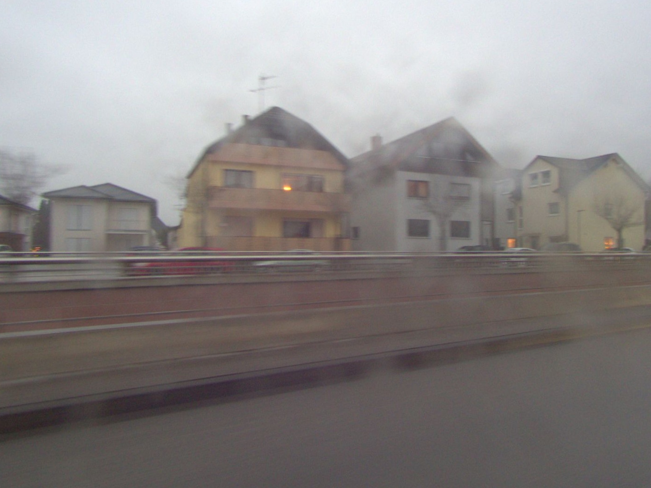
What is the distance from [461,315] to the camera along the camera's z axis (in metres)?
6.94

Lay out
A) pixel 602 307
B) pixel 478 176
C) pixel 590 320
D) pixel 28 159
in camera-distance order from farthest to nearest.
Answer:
pixel 478 176 > pixel 28 159 > pixel 602 307 > pixel 590 320

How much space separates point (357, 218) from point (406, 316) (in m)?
31.5

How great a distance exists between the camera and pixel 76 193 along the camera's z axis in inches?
1660

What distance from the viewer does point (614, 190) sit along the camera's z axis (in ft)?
138

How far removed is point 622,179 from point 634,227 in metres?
4.45

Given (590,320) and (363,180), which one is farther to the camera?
(363,180)

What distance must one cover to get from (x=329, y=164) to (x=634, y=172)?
101ft

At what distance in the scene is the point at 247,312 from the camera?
1404cm

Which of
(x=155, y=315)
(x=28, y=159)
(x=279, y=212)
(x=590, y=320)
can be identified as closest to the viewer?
(x=590, y=320)

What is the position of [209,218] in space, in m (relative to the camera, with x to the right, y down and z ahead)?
(-7.02, -1.50, 27.35)

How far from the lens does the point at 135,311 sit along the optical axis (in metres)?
12.3

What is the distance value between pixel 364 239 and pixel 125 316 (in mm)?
25681

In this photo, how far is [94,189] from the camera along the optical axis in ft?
141

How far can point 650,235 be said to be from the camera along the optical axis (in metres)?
48.3

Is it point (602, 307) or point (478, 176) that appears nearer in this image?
point (602, 307)

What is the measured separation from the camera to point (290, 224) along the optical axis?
30009mm

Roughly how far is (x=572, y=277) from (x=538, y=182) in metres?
36.6

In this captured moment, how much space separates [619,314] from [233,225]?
22.6m

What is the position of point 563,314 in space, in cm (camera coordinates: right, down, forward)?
(407, 116, 802)

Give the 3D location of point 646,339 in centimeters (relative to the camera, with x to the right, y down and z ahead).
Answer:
(470, 134, 692)

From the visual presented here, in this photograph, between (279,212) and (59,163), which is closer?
(59,163)

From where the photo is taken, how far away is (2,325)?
10.7m
